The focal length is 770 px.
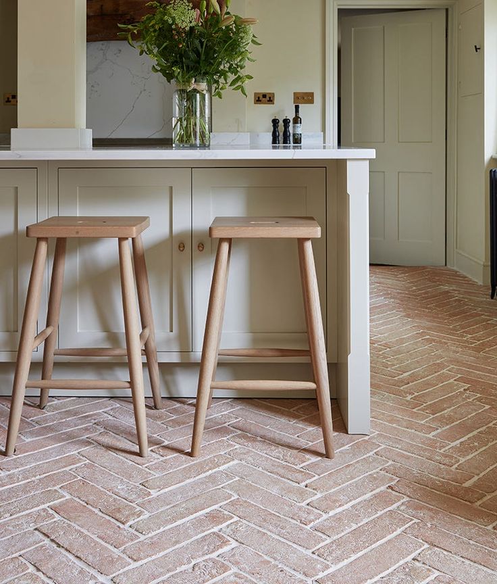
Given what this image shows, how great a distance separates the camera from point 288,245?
2.96 metres

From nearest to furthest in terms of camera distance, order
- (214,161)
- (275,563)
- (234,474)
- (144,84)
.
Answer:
1. (275,563)
2. (234,474)
3. (214,161)
4. (144,84)

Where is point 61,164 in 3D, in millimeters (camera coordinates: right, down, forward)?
(-712, -484, 2930)

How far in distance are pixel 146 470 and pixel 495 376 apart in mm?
1829

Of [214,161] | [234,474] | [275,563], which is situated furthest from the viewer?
[214,161]

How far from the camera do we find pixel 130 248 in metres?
2.97

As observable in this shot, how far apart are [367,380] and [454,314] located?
2.36 metres

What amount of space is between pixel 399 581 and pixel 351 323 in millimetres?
1085

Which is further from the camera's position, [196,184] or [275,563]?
[196,184]

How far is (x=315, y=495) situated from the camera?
2188 millimetres

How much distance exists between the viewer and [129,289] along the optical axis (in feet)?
8.16

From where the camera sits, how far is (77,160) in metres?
2.89

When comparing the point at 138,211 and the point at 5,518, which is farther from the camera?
the point at 138,211

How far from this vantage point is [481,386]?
3.32 m

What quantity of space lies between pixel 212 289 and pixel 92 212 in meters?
0.74

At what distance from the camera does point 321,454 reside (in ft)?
8.20

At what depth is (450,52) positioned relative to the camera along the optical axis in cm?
672

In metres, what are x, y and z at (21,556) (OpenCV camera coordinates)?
(-0.54, 0.63, 1.84)

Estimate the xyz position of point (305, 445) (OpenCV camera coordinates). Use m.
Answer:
(0.19, 0.51, 2.57)

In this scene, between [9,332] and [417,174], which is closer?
[9,332]

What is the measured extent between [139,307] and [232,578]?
4.55 ft

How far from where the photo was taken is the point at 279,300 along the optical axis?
2.98 metres

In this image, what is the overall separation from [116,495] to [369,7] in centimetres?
541
